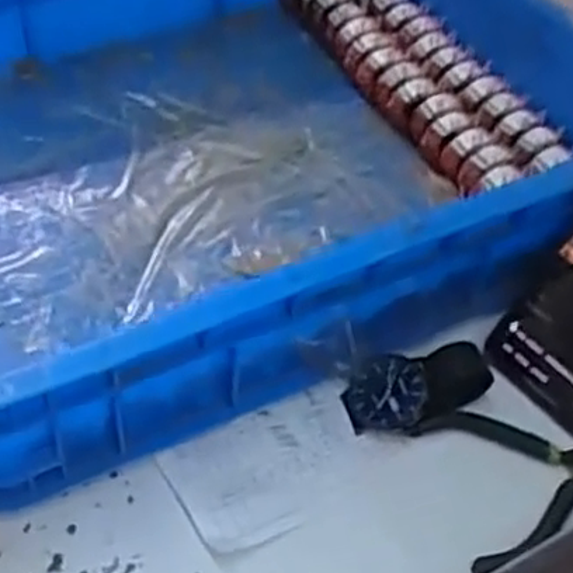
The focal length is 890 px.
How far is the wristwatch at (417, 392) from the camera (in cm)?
46.0
